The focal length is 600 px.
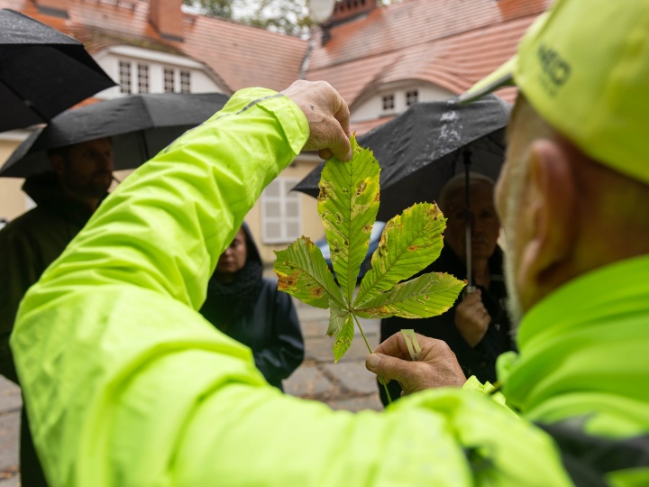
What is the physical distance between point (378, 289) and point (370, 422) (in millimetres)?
607

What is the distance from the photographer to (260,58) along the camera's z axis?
28.8 ft

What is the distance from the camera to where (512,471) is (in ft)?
1.49

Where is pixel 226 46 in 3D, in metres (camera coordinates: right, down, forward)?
(-1.85, -3.73, 11.41)

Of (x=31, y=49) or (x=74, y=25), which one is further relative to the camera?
(x=74, y=25)

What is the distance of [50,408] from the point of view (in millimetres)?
608

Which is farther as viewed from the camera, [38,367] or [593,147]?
[38,367]

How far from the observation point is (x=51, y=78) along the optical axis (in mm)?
2810

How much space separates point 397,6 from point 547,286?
28.9 feet

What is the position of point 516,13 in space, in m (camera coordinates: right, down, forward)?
(2.53, -3.03, 7.77)

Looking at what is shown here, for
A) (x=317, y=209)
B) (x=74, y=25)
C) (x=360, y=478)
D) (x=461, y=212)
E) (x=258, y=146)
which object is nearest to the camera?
(x=360, y=478)

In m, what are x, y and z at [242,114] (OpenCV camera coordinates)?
(-0.12, -0.18, 0.86)

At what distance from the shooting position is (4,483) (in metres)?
3.87

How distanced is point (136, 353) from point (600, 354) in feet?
1.38

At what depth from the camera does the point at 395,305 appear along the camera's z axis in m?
1.13

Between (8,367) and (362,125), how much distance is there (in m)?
2.64

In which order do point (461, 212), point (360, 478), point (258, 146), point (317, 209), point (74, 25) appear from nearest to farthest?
point (360, 478) < point (258, 146) < point (317, 209) < point (461, 212) < point (74, 25)

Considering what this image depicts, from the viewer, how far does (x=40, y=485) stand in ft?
7.32

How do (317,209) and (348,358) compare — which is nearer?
(317,209)

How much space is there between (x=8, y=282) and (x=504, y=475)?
7.80ft

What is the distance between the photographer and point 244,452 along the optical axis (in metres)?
0.49

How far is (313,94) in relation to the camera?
3.20ft

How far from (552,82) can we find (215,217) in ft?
1.40
